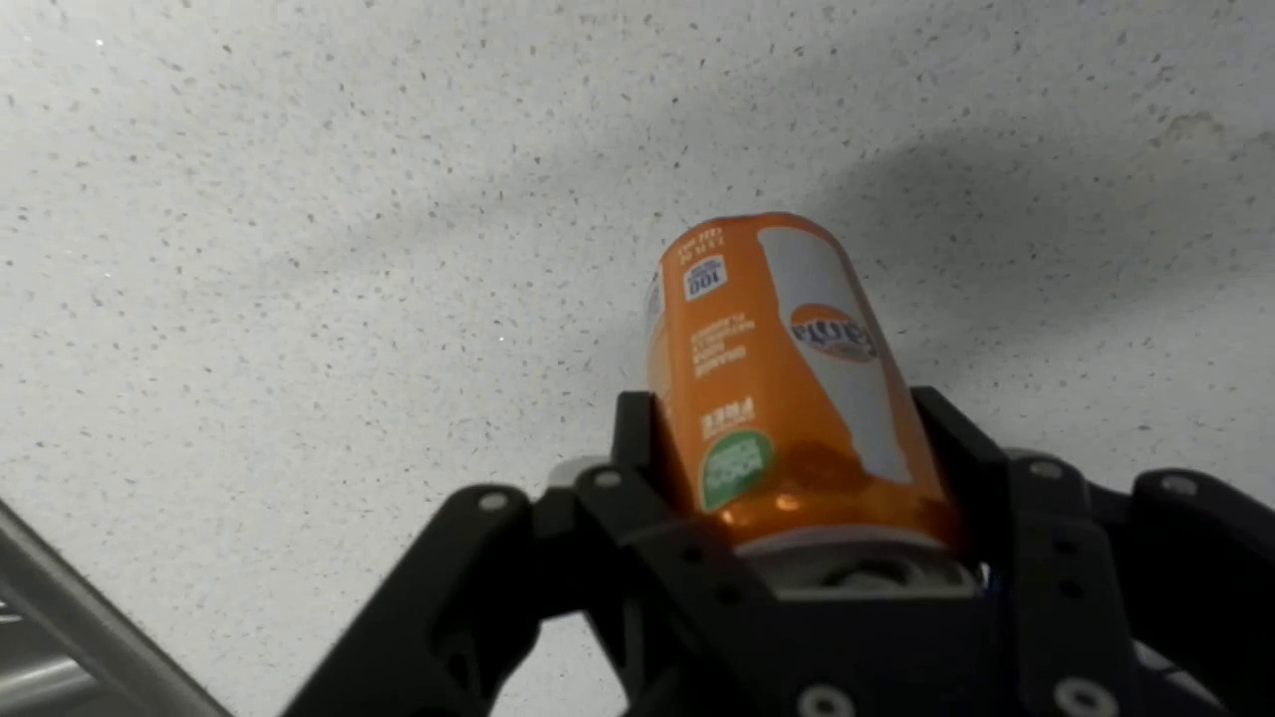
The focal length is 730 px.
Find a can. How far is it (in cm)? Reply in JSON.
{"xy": [794, 449], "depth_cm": 12.3}
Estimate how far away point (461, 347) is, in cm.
30.3
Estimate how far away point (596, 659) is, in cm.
40.2
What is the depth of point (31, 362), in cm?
29.6
